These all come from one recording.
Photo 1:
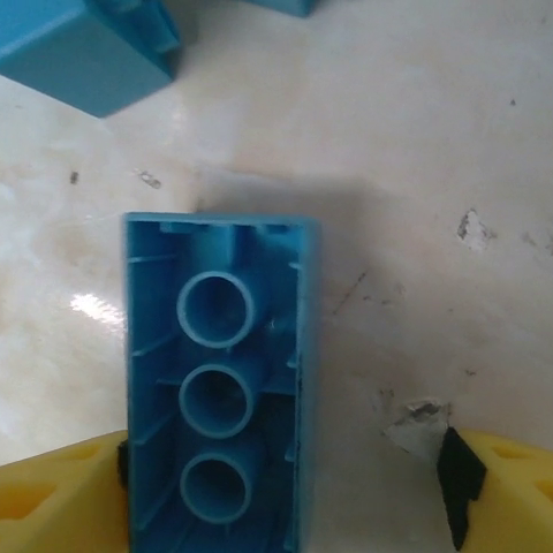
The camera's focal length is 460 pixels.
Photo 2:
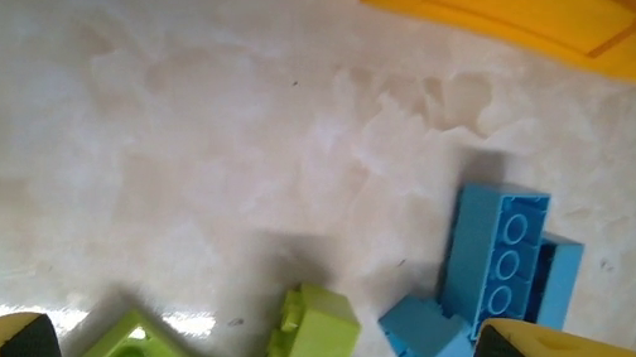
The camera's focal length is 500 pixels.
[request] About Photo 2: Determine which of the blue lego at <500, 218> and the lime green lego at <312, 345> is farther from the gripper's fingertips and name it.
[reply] the blue lego
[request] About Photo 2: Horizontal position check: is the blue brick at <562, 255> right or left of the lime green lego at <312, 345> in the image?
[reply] right
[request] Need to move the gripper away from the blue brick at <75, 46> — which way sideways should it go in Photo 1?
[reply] right
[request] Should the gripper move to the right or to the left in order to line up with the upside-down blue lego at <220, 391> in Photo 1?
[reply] left
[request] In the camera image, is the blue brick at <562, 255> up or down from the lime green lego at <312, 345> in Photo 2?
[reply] up
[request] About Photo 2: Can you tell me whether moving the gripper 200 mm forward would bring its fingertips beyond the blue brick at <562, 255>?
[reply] yes
